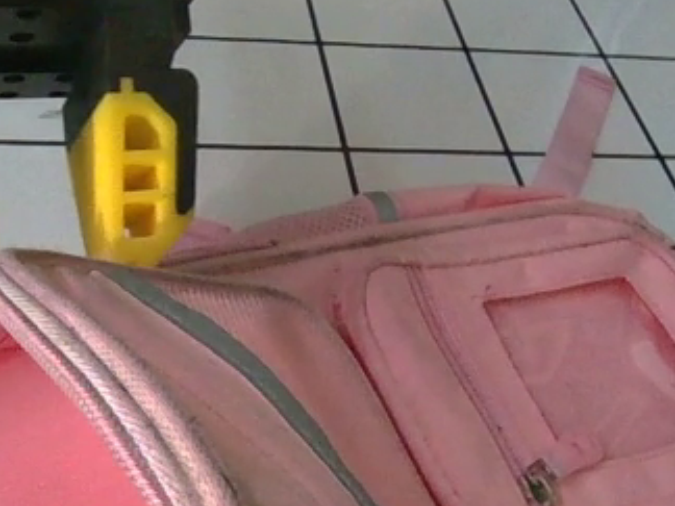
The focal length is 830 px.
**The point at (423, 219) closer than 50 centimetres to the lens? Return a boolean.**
true

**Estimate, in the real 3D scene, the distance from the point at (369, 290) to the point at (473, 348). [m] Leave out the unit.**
0.045

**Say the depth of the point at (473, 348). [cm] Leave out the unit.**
31.5

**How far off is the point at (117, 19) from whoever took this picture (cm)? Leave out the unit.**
21.6

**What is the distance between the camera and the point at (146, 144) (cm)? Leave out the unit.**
23.2

